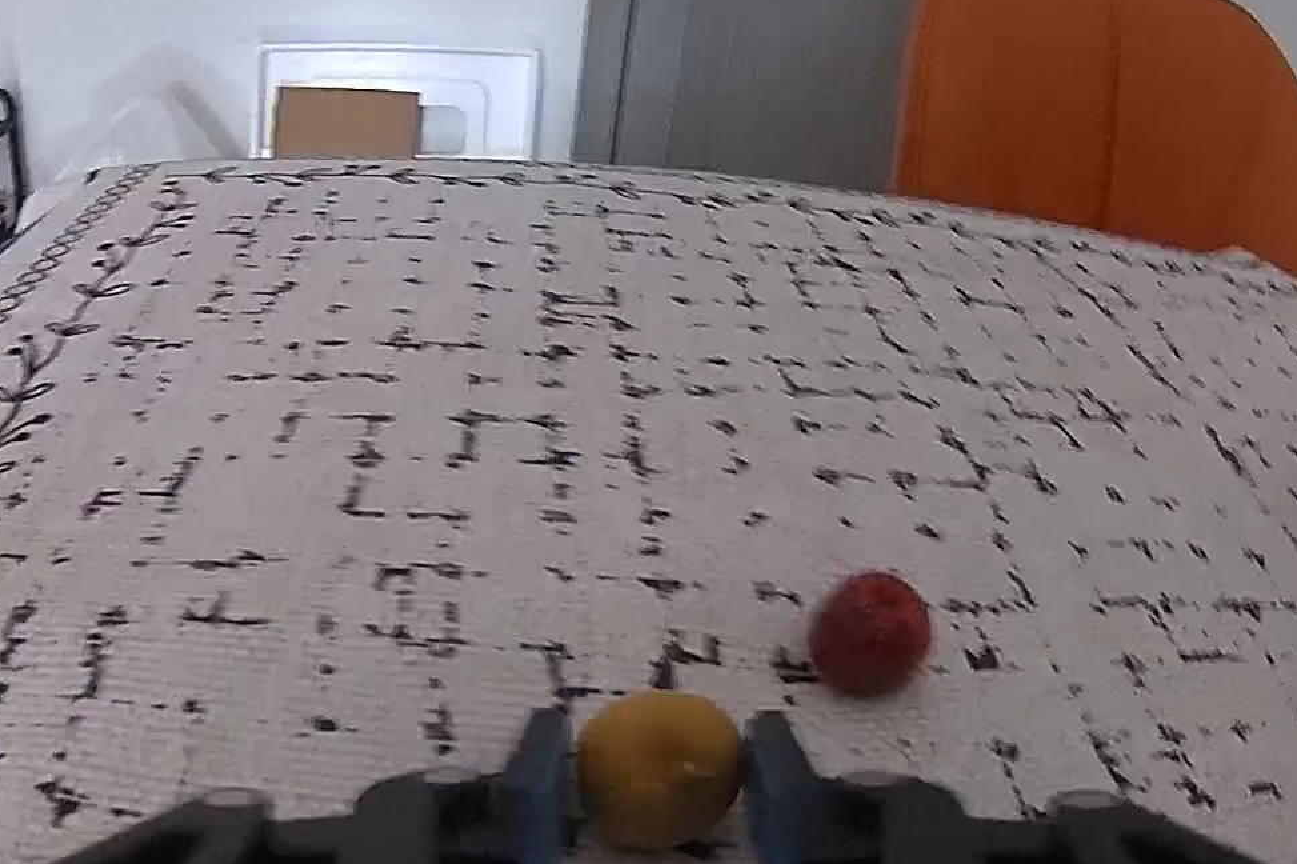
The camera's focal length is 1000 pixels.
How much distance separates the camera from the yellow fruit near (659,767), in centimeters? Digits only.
13.6
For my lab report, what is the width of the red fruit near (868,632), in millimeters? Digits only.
24
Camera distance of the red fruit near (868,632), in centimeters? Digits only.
18.8
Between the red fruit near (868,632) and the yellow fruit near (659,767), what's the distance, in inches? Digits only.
2.6
